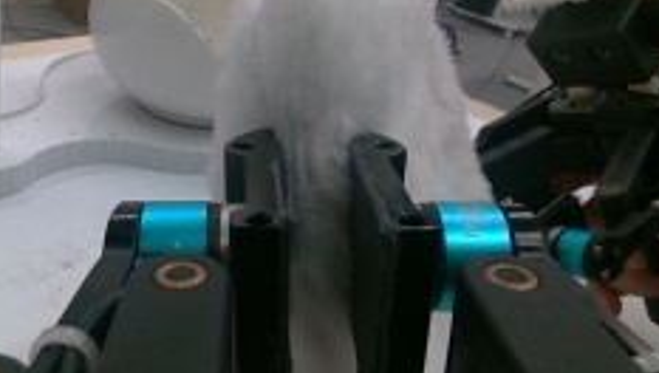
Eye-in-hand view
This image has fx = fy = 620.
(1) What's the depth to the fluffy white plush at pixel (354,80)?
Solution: 11.5 cm
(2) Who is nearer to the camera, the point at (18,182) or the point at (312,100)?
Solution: the point at (312,100)
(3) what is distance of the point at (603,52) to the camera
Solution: 25.8 cm
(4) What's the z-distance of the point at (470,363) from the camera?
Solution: 7.8 cm
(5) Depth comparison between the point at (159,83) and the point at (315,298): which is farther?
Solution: the point at (159,83)
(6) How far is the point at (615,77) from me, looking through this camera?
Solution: 26.5 cm
